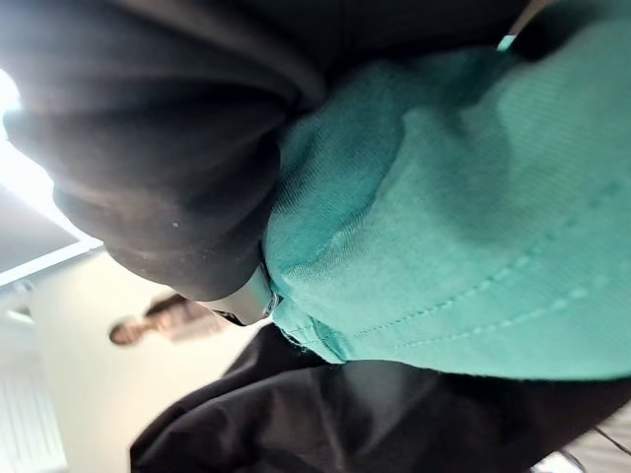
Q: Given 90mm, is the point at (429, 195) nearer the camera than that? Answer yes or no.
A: yes
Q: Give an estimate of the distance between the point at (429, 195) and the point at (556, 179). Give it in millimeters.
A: 24
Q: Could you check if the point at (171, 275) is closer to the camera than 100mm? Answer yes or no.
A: yes
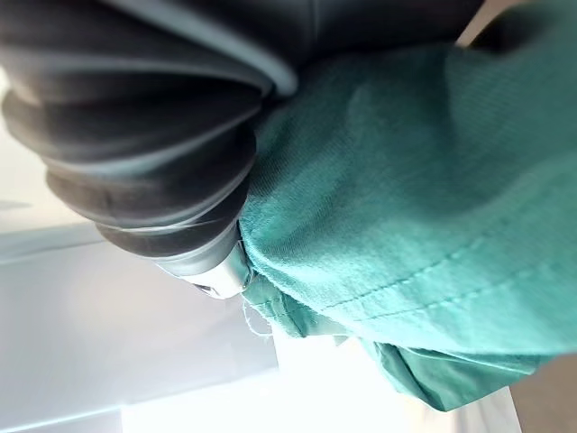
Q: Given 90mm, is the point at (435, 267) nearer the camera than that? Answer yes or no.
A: yes
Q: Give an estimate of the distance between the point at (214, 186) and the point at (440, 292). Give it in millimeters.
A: 62
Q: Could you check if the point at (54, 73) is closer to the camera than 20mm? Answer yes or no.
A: no
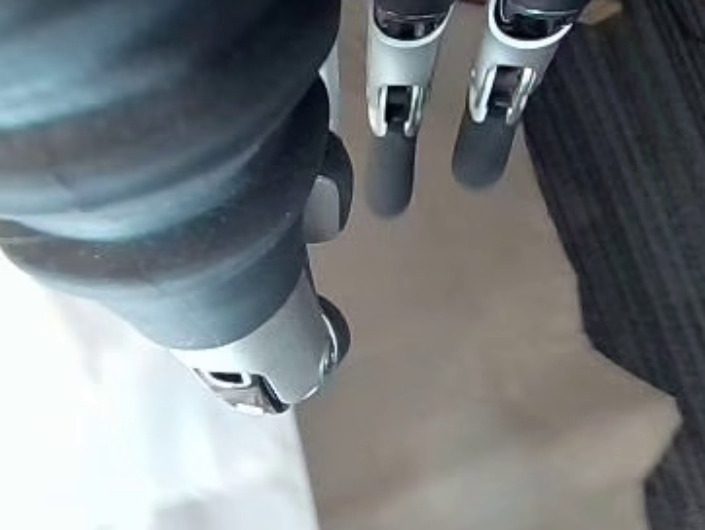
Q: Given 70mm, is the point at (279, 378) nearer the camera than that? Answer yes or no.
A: no
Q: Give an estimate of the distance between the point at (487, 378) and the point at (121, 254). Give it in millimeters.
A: 373
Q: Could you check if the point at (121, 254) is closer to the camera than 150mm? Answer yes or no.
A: yes
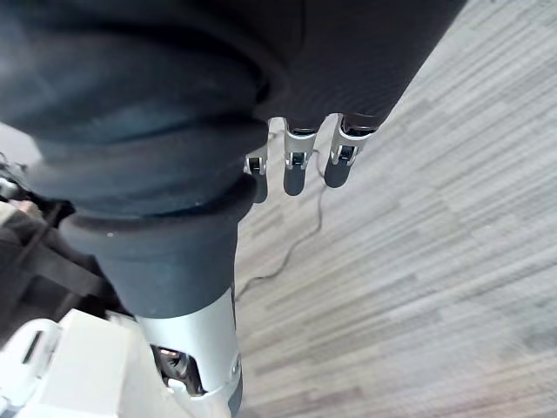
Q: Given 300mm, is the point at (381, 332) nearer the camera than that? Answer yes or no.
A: no
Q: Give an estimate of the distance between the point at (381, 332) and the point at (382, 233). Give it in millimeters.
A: 216
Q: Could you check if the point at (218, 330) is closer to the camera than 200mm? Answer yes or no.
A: yes
